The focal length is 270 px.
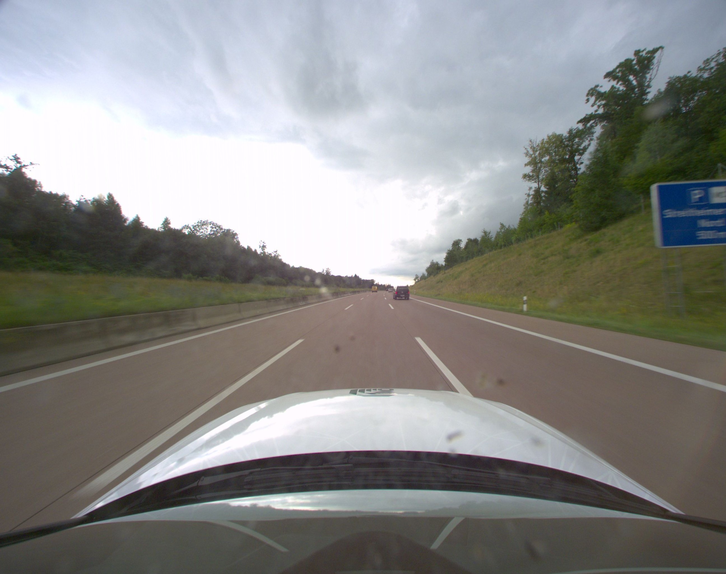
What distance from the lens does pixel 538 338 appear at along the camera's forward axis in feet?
25.3

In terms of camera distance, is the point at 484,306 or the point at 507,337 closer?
the point at 507,337

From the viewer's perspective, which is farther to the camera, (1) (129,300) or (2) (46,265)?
(2) (46,265)

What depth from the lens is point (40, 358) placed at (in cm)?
555

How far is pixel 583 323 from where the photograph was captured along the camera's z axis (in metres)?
10.7

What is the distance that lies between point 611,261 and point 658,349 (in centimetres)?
1772

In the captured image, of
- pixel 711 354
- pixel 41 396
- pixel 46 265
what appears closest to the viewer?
pixel 41 396

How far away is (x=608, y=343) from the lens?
23.1 feet

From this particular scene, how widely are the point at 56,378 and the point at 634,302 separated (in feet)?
66.9

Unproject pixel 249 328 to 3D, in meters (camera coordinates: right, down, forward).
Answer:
(-4.66, 1.66, 10.73)

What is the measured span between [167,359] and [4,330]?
2749 millimetres

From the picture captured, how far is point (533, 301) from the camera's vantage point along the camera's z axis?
19947 mm

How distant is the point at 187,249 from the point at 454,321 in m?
67.0

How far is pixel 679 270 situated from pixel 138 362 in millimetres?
22459

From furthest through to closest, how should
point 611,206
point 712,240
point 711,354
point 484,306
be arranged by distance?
point 611,206 > point 484,306 > point 712,240 > point 711,354

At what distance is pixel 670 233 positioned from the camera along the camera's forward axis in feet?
33.8

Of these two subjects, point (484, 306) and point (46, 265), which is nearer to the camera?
point (484, 306)

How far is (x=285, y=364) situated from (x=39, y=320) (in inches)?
217

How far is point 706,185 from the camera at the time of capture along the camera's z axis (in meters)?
10.3

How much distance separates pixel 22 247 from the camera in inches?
1478

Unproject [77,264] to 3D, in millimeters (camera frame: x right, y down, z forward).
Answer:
(-46921, -3358, 43838)

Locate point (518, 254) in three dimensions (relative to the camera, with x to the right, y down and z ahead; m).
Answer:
(24.49, -4.97, 44.41)

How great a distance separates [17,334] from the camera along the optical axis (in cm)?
529
